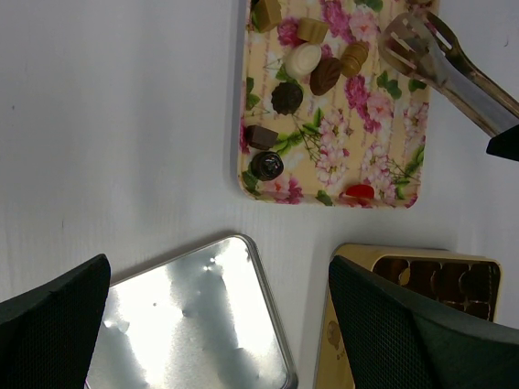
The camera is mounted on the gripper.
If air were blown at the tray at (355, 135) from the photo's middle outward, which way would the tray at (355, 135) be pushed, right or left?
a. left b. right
b.
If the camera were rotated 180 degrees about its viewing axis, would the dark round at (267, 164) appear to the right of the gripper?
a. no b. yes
a.
